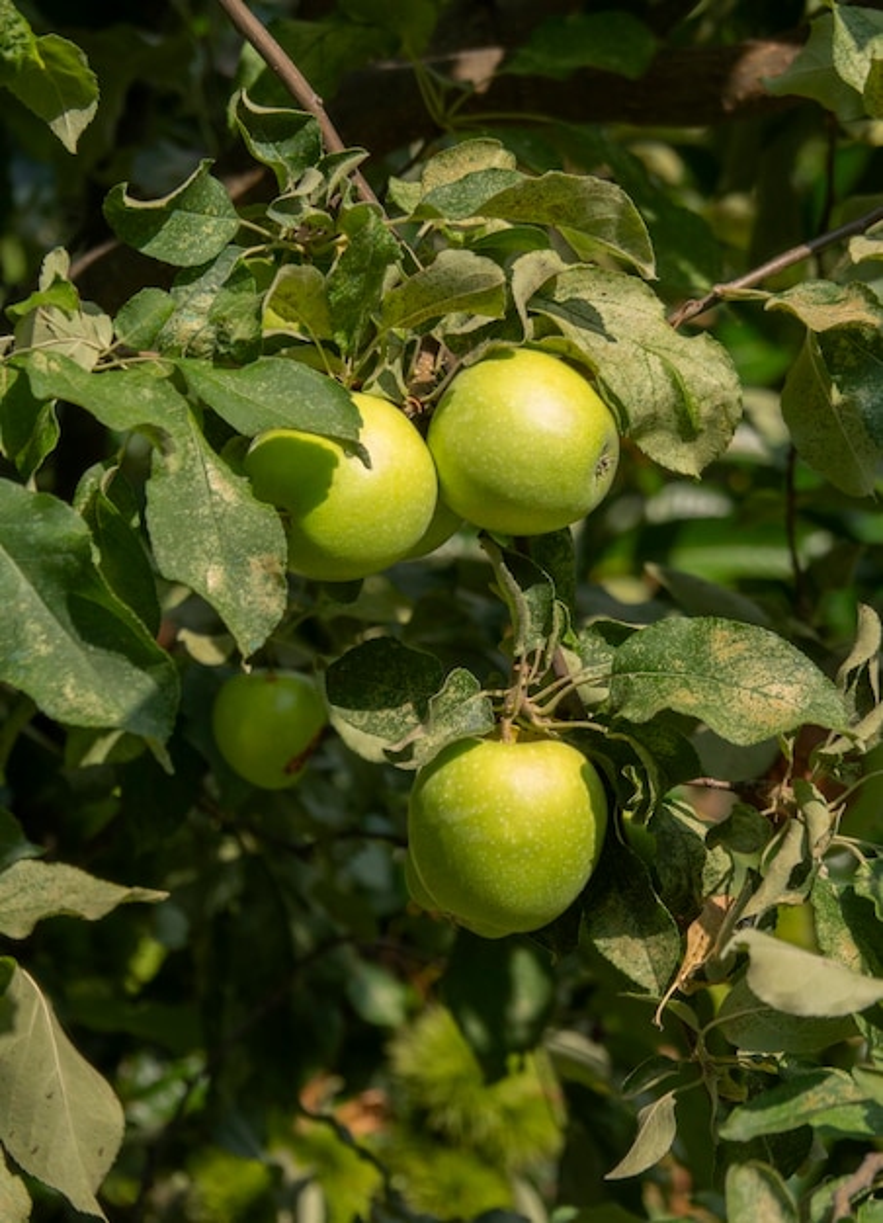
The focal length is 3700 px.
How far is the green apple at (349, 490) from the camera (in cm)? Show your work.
Opposite edges: (256, 496), (414, 425)
Actual size ≈ 6.2 cm
Size in pixels = √((414 − 256)² + (496 − 425)²) = 173 px
Depth = focal length × actual size / size in pixels = 3700 × 6.2 / 173 = 132.6 cm
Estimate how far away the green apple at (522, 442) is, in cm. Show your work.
Opposite edges: (426, 440), (620, 440)
Actual size ≈ 7.1 cm
Size in pixels = 620 − 426 = 194 px
Depth = focal length × actual size / size in pixels = 3700 × 7.1 / 194 = 135.4 cm
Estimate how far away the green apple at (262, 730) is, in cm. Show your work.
Opposite edges: (269, 671), (269, 790)
Actual size ≈ 5.3 cm
Size in pixels = 790 − 671 = 119 px
Depth = focal length × actual size / size in pixels = 3700 × 5.3 / 119 = 164.8 cm
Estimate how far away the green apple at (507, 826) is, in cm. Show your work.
Opposite edges: (408, 835), (605, 835)
Actual size ≈ 7.1 cm
Size in pixels = 605 − 408 = 197 px
Depth = focal length × actual size / size in pixels = 3700 × 7.1 / 197 = 133.4 cm
